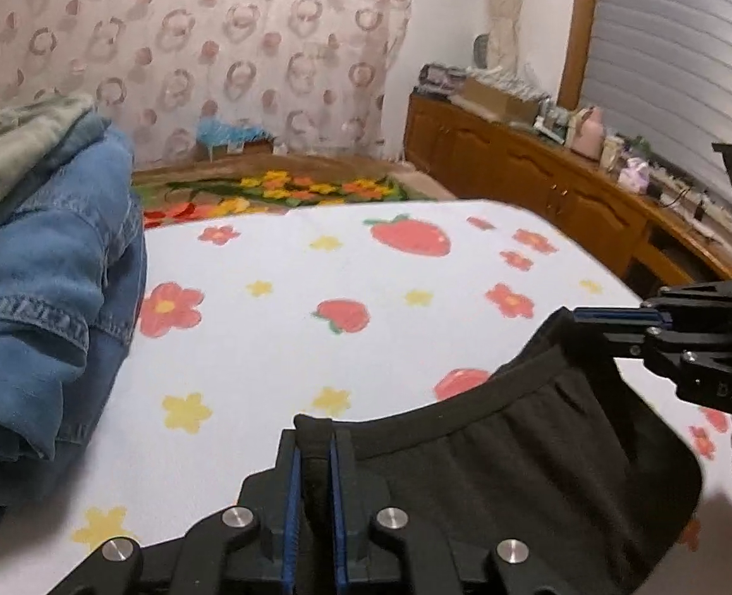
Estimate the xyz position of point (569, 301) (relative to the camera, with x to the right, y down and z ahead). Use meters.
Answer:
(0.180, -0.001, 0.311)

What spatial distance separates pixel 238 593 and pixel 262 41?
198.3cm

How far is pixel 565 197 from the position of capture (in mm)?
1313

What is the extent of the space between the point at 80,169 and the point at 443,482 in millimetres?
237

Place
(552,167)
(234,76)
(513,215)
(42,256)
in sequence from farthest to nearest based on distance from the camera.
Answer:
(234,76), (552,167), (513,215), (42,256)

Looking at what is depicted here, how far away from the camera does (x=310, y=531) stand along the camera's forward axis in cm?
11.3

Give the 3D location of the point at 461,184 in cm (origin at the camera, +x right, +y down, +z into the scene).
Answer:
(47.0, -55.3, 180.8)

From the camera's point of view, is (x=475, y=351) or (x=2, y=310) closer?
(x=2, y=310)

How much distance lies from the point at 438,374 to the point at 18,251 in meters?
0.216

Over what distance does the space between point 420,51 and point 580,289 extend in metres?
2.018

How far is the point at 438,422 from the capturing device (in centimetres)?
16.1

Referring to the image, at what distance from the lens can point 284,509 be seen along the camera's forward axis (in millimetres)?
71

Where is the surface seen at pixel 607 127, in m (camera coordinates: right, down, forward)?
(1.151, -0.829, 1.460)

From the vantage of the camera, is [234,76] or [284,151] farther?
[284,151]

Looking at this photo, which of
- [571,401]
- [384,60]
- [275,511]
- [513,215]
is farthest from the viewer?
[384,60]

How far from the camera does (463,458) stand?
151mm

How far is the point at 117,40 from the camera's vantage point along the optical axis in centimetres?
118.7

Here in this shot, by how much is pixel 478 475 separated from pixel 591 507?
0.060m

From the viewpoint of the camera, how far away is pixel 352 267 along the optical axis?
288 mm

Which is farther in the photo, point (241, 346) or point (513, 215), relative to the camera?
point (513, 215)

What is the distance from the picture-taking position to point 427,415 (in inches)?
6.37

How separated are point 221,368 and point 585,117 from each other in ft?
5.796

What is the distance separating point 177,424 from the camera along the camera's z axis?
0.521ft
